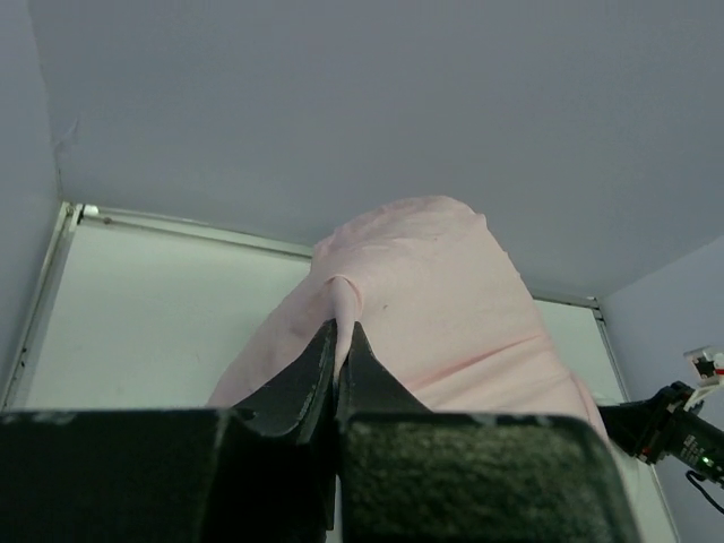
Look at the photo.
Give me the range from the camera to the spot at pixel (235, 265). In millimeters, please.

739 mm

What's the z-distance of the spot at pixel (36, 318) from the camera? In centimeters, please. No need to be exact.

58 cm

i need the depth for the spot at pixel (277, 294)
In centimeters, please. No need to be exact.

75 cm

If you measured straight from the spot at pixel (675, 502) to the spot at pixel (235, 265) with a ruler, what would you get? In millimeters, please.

1007 mm

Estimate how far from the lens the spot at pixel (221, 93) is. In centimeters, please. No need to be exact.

52 cm

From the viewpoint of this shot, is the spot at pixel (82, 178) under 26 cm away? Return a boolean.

false

